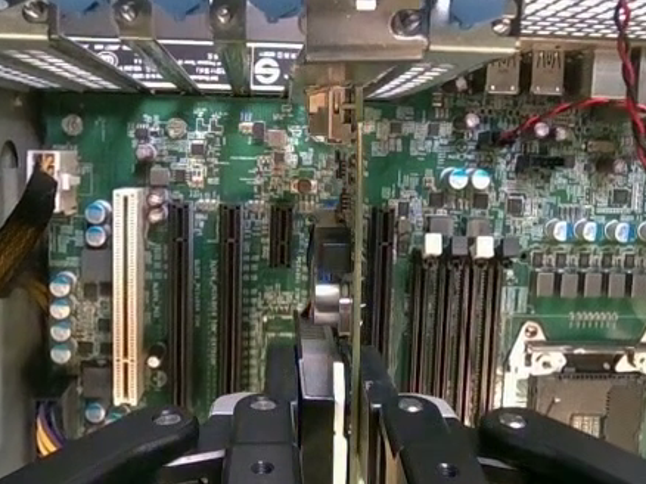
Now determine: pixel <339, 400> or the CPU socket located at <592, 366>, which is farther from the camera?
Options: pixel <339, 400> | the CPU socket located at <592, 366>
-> the CPU socket located at <592, 366>
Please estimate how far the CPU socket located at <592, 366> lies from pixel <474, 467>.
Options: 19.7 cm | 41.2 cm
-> 19.7 cm
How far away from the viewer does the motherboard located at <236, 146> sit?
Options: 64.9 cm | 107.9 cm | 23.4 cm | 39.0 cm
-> 23.4 cm
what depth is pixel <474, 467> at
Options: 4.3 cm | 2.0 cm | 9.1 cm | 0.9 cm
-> 9.1 cm
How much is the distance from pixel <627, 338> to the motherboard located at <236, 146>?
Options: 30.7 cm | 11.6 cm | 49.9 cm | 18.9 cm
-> 18.9 cm
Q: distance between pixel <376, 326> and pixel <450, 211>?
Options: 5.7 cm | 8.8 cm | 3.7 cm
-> 5.7 cm
